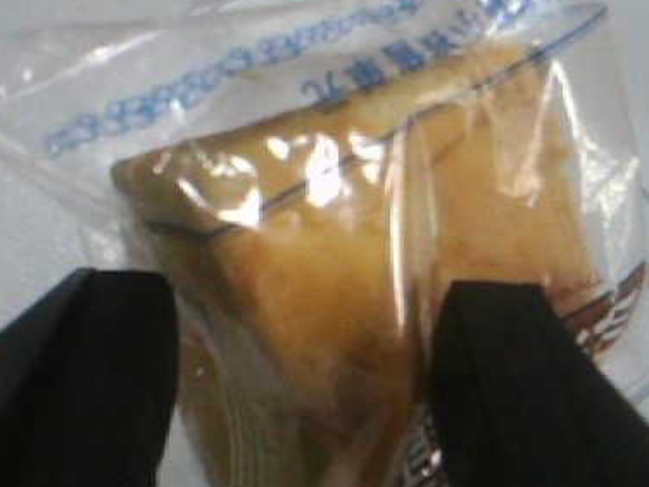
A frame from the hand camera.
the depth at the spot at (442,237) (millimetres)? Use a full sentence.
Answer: Along the camera's viewing axis, the spot at (442,237) is 118 mm out.
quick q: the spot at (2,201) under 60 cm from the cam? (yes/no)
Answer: Yes
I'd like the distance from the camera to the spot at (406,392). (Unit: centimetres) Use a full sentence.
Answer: Relative to the camera, the spot at (406,392) sits at a depth of 12 cm.
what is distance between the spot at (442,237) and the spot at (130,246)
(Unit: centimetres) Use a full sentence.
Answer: A straight line from the spot at (442,237) to the spot at (130,246) would be 4 cm long.
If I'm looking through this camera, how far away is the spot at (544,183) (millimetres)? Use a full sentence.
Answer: The spot at (544,183) has a depth from the camera of 126 mm.
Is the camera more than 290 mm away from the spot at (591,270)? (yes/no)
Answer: No
